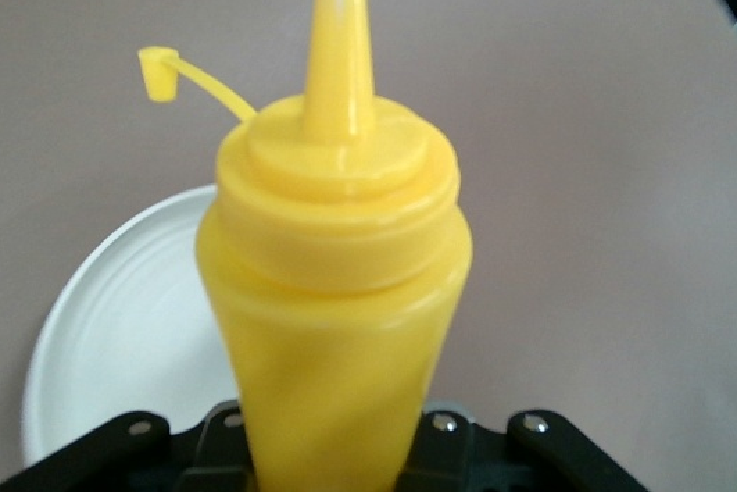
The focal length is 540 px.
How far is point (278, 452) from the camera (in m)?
0.097
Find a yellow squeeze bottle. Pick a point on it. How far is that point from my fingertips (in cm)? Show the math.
Where the fingertips would meet: pixel (341, 381), depth ≈ 16.4 cm
Yellow squeeze bottle: pixel (335, 242), depth ≈ 7.8 cm
Forward = object depth - fingertip depth = 7.8 - 16.4 = -8.6 cm
Right of the fingertips ≈ 0.5 cm
Down from the fingertips ≈ -5.2 cm
Distance = sqrt(forward^2 + right^2 + down^2) = sqrt((-8.6)^2 + 0.5^2 + (-5.2)^2) = 10.1 cm
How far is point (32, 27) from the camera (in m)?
0.280
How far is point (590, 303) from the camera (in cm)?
45.4
